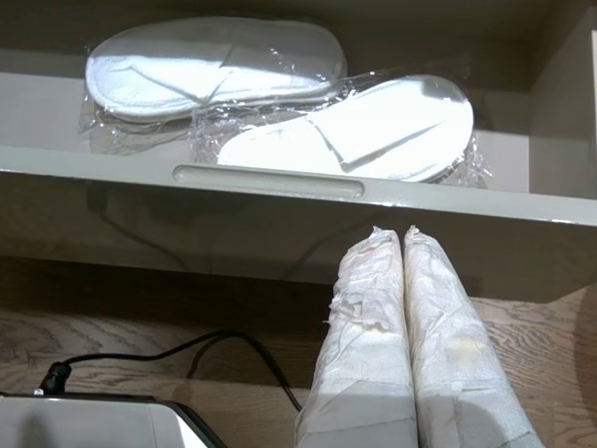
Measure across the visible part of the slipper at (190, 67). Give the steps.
True size ≈ 27.1 cm
Endpoints: (85, 80), (340, 49)
Size in pixels = √((340 − 85)² + (80 − 49)²) = 257 px
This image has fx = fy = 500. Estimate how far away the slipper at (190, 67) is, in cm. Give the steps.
Depth = focal length × true size ÷ size in pixels = 500 × 27.1 ÷ 257 = 52.7 cm
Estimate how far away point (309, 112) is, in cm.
53.4
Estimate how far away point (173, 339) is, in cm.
88.8
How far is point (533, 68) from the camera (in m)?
0.548
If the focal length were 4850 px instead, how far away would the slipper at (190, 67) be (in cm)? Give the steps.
Depth = focal length × true size ÷ size in pixels = 4850 × 27.1 ÷ 257 = 511.4 cm
